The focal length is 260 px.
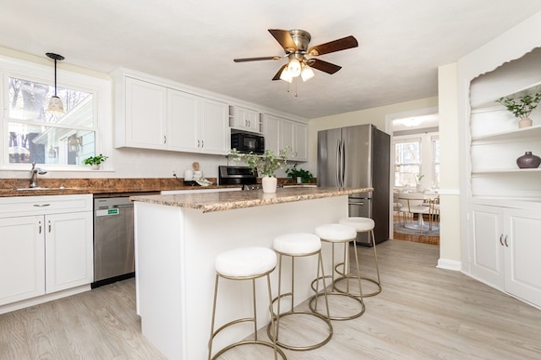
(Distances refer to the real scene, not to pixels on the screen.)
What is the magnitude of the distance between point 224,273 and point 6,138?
115 inches

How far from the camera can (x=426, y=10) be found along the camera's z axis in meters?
2.02

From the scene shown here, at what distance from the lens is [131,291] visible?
267 centimetres

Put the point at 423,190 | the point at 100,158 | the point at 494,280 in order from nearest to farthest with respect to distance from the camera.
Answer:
the point at 494,280
the point at 100,158
the point at 423,190

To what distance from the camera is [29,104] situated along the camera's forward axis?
2.92m

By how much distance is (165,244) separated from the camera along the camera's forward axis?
162 centimetres

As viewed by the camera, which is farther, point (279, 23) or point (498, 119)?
point (498, 119)

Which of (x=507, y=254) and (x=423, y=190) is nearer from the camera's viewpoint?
(x=507, y=254)

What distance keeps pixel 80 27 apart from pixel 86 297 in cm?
244

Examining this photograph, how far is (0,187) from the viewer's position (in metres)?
2.67

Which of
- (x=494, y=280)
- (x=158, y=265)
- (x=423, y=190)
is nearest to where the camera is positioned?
(x=158, y=265)

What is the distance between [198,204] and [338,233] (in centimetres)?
122

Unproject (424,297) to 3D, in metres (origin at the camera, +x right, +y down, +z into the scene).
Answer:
(1.41, 1.07, 2.36)

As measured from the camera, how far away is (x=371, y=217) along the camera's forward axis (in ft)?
13.7

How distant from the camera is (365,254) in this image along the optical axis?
373cm

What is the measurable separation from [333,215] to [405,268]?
4.10ft

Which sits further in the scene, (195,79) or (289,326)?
(195,79)

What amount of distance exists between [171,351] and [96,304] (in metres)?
1.25

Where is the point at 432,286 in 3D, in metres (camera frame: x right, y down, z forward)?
(1.64, 1.07, 2.60)

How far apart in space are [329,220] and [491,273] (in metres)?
1.68

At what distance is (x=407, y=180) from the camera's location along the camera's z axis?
24.8 feet

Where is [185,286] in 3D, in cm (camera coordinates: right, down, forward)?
(-47, 60, 151)

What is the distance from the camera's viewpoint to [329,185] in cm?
463
